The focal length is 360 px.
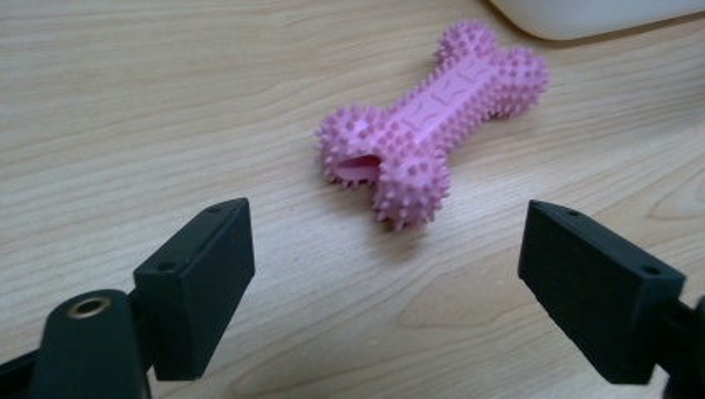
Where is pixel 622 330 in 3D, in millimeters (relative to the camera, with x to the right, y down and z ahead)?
(48, 23, 64)

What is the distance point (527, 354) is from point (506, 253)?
0.127ft

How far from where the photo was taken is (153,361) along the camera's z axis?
66mm

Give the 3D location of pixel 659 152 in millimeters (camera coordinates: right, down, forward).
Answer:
(158, -25, 185)

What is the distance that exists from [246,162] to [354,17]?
0.124 m

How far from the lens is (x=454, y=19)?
231 millimetres

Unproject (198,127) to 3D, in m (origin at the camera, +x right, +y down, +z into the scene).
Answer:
(-0.072, -0.034, 0.167)

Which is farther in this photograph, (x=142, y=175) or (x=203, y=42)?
(x=203, y=42)

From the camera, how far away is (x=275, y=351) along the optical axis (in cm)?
12.1

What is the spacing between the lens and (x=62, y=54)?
0.183 m

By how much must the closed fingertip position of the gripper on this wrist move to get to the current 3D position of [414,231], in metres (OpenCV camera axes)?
(0.016, 0.006, 0.035)

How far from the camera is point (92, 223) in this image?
0.454 feet

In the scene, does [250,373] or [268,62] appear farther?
[268,62]

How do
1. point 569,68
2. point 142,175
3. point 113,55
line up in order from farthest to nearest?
point 569,68
point 113,55
point 142,175

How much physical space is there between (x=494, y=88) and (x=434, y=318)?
4.10 inches

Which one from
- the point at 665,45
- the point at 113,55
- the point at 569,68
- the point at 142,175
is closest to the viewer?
the point at 142,175

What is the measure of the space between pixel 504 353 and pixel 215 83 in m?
0.176

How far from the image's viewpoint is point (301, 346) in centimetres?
12.3

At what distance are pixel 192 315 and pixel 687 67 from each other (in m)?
0.306

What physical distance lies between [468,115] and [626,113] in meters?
0.113

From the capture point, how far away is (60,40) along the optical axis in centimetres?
18.8

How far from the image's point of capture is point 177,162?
15.6cm

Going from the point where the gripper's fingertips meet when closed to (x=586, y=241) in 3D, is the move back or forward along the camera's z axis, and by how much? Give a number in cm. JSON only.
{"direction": "back", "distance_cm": 4.2}

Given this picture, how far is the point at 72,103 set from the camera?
0.167 metres

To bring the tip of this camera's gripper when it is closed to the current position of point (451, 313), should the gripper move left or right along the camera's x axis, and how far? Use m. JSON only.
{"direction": "right", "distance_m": 0.027}

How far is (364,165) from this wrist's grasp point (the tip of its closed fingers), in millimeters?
39

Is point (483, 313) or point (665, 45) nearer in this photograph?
point (483, 313)
